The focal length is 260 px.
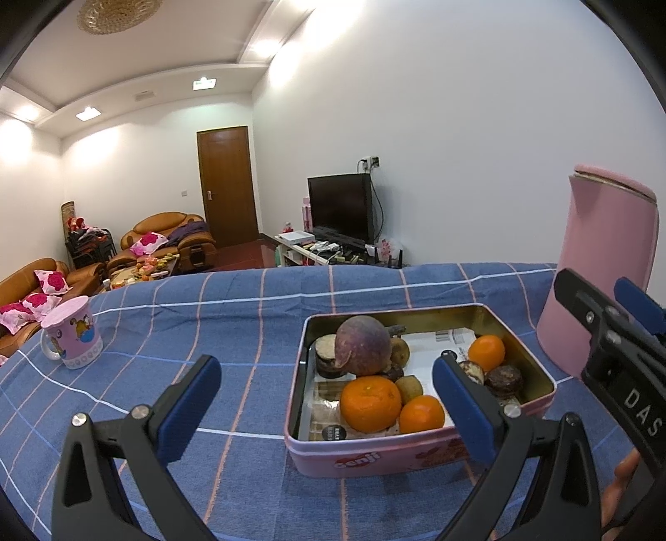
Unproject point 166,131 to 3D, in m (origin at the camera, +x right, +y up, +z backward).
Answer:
(-2.587, 2.493, -2.979)

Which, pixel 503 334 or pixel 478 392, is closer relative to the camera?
pixel 478 392

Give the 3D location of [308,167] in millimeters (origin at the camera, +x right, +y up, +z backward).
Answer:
(-172, 1156, -2326)

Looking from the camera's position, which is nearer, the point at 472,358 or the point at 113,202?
the point at 472,358

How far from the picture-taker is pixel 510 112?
0.646 m

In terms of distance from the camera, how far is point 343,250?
1.666 meters

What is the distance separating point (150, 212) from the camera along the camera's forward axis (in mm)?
3265

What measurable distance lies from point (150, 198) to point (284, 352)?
426.8cm

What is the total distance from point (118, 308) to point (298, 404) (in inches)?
14.68

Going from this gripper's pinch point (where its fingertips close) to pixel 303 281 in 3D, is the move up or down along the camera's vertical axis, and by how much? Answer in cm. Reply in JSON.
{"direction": "up", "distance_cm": 3.8}

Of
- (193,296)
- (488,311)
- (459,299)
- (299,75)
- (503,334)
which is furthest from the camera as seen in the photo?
(299,75)

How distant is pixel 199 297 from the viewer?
1.049 feet

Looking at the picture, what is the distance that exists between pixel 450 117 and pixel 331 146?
1150mm

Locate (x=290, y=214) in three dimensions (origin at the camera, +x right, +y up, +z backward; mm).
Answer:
(-430, 856, -3009)

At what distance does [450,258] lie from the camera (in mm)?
1198

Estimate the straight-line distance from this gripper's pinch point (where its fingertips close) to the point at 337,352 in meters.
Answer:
0.062

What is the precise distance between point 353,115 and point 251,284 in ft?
5.698

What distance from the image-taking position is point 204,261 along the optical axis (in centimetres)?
300.1

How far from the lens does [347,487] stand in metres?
0.131

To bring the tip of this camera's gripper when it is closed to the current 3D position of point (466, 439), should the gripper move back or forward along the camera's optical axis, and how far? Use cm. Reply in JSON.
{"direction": "back", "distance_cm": 6.4}

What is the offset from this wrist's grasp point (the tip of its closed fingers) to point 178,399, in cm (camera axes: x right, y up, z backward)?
(-4.8, -0.3, 6.3)

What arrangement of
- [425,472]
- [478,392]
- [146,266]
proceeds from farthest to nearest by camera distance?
[146,266] > [425,472] > [478,392]

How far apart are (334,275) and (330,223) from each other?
1.642 metres

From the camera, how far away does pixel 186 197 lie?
352.5cm

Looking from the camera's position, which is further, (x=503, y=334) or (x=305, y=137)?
(x=305, y=137)

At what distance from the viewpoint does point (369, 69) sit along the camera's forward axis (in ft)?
4.003

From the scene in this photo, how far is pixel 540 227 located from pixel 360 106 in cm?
137.2
